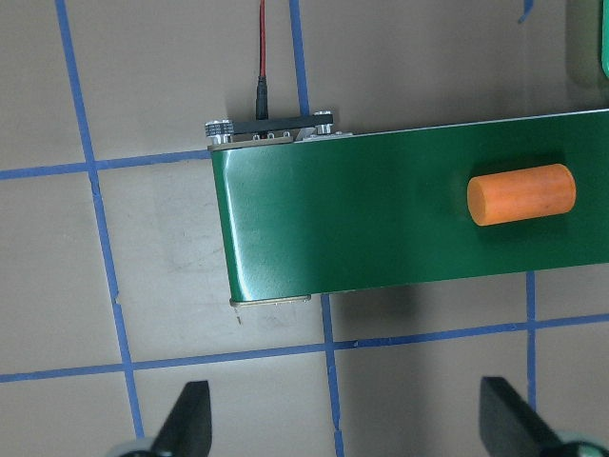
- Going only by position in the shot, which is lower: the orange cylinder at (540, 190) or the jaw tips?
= the jaw tips
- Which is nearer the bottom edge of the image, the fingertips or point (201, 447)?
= point (201, 447)
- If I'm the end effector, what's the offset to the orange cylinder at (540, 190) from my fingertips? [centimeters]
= right: 19.0 / up: 6.6 / forward: 23.8
